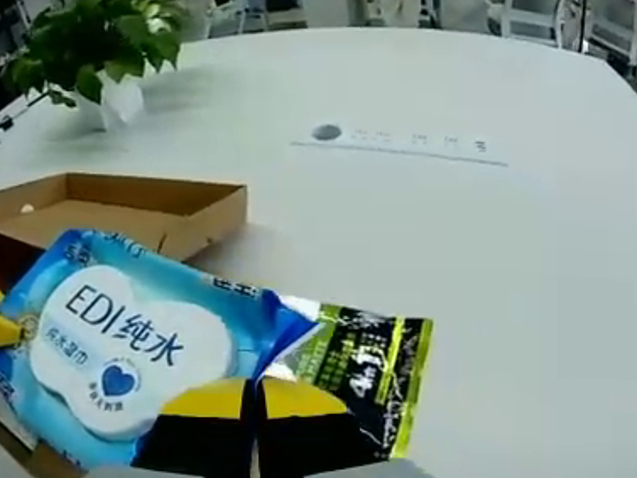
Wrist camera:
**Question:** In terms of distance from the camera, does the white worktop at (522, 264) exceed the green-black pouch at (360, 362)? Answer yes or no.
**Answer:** yes

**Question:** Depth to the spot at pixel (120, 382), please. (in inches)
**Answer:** ~4.7 in

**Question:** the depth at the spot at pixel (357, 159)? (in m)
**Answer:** ~0.428 m

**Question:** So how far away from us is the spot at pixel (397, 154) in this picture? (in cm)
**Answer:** ~42.7 cm

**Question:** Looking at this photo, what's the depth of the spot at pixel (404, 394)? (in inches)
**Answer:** ~9.2 in

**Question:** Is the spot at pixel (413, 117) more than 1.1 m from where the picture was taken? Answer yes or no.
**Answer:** no

